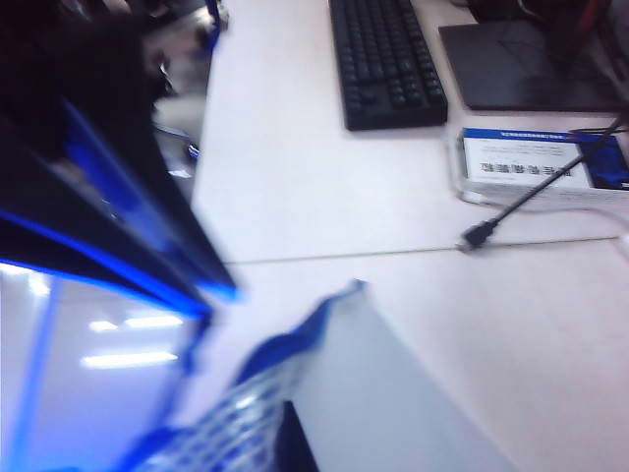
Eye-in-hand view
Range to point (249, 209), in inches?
It's 20.6 in away.
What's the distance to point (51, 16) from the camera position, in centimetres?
12.0 cm or so.
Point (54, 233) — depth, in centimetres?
It's 10.5 cm away.
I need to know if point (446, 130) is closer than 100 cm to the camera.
Yep
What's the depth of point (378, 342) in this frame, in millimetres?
410 mm or so.
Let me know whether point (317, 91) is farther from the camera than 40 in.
Nope
